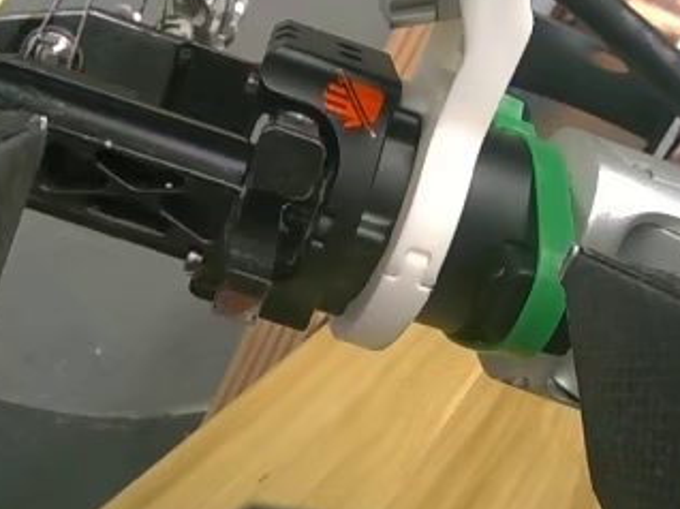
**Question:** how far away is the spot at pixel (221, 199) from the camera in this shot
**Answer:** 0.146 metres

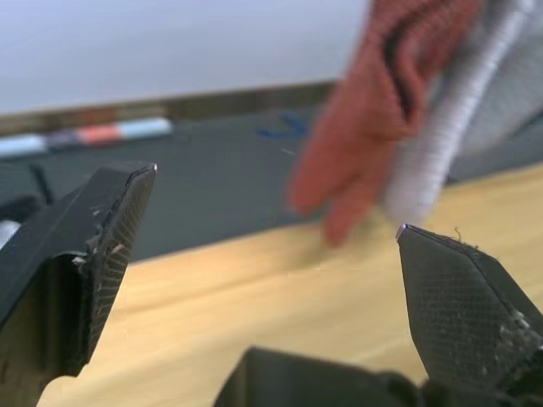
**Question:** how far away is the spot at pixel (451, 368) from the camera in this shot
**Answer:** 0.080 metres

